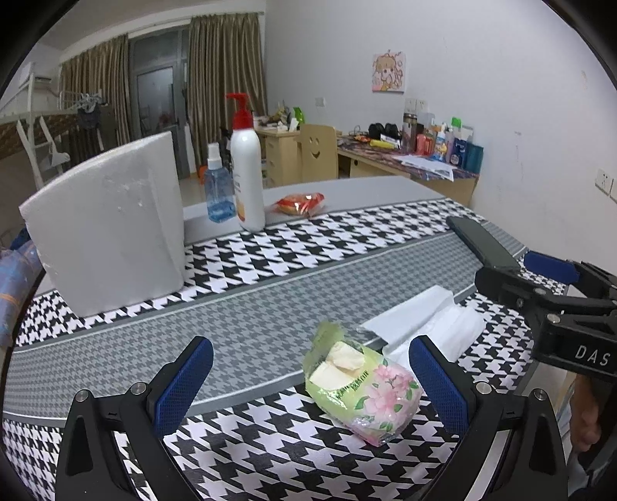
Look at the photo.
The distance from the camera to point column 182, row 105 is 100in.
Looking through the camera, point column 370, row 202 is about 17in away.
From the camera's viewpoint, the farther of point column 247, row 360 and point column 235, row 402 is point column 247, row 360.
